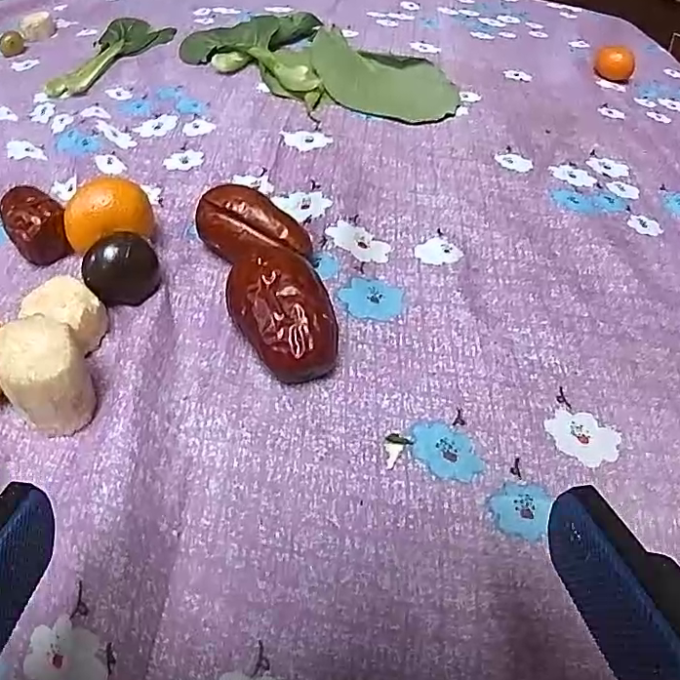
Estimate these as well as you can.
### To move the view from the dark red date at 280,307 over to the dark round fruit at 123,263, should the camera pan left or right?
left

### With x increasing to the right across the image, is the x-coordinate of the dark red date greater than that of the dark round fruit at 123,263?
yes

